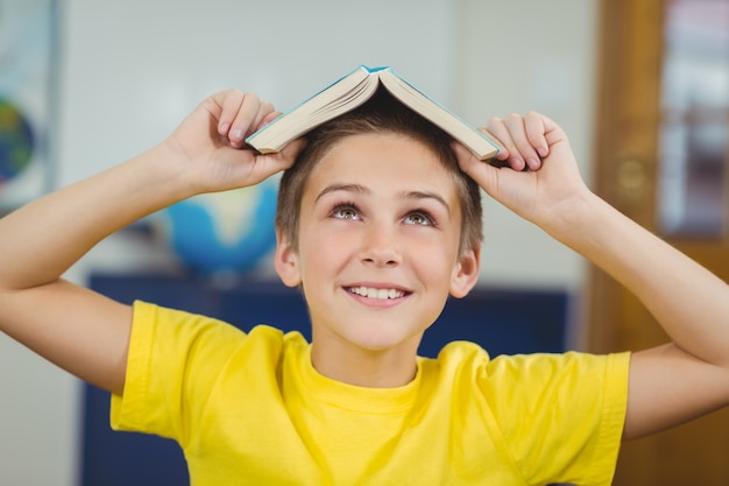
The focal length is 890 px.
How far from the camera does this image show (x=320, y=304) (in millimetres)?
1081

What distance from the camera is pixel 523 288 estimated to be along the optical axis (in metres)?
2.71

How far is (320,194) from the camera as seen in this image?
111 cm

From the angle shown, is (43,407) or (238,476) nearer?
(238,476)

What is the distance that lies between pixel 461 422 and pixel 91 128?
2.14 metres

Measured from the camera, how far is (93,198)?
3.60 feet

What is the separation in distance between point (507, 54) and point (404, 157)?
224 cm

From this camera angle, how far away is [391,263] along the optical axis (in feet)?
3.46

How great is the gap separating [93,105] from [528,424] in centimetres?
220

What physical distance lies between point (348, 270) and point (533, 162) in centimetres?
27

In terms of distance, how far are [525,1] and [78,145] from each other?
164 cm

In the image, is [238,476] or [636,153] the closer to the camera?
[238,476]

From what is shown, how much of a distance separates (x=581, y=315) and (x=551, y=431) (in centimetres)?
216

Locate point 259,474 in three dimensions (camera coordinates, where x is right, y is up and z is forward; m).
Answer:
(-0.13, -0.28, 1.07)

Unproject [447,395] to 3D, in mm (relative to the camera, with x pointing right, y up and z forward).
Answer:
(105, -192, 1114)

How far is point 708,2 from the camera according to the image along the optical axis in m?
3.03

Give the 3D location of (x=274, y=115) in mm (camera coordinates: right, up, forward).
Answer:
(-112, 158, 1102)

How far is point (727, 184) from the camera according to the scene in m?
3.05

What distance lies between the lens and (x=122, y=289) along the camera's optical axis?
2607 millimetres

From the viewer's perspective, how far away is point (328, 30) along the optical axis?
3055mm

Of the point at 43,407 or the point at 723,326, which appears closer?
the point at 723,326
